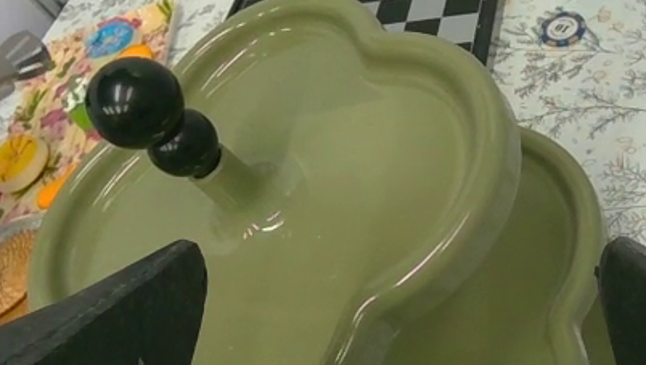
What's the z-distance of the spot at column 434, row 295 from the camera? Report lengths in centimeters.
About 20.8 centimeters
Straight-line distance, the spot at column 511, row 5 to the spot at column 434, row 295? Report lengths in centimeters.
About 48.5 centimeters
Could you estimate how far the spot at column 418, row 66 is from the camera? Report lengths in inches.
About 10.0 inches
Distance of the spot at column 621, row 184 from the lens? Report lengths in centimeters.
About 47.6 centimeters
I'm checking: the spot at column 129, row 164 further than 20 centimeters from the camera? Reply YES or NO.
YES
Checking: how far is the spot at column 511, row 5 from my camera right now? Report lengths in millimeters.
About 627 millimeters
